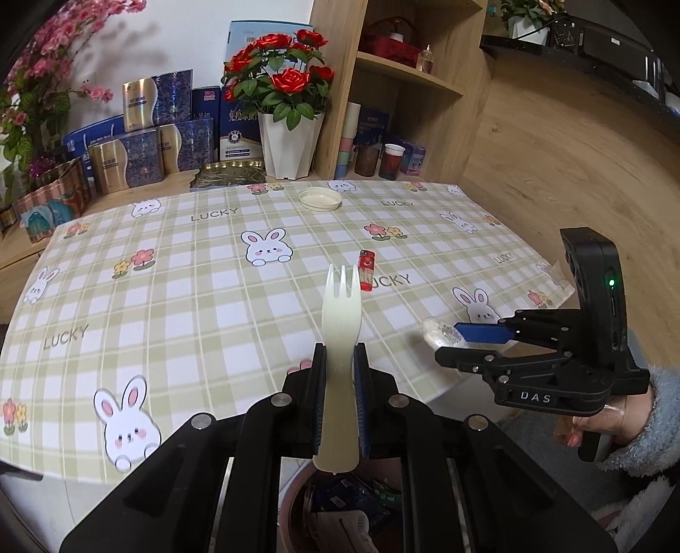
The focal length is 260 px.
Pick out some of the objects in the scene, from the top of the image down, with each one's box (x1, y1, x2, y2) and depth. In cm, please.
red flower: [309, 66, 334, 81]; 50.2 cm
red flower: [271, 68, 311, 94]; 41.7 cm
red flower: [223, 85, 235, 101]; 49.9 cm
white flower pot: [258, 114, 325, 180]; 60.8 cm
blue gold box: [159, 118, 214, 174]; 61.1 cm
red flower: [364, 223, 386, 237]; 48.2 cm
red flower: [130, 249, 154, 266]; 32.7 cm
red lighter: [358, 250, 375, 291]; 37.9 cm

